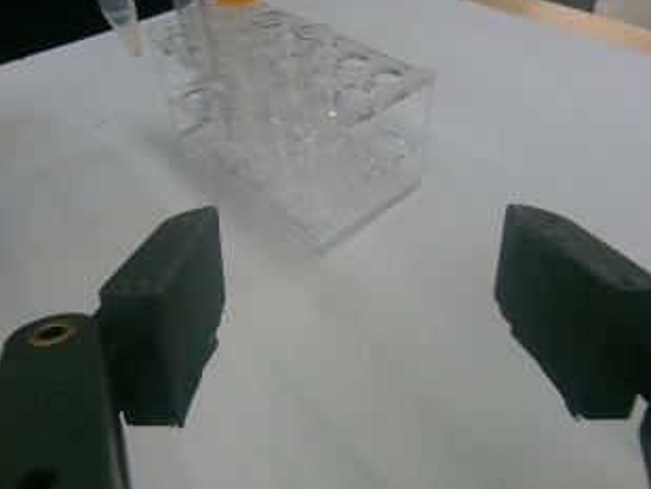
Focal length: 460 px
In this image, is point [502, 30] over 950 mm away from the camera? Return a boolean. False
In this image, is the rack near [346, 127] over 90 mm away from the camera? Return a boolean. True
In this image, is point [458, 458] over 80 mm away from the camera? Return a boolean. True
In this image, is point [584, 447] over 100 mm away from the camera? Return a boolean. True
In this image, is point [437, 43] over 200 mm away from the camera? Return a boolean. True
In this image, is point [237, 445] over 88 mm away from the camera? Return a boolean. True
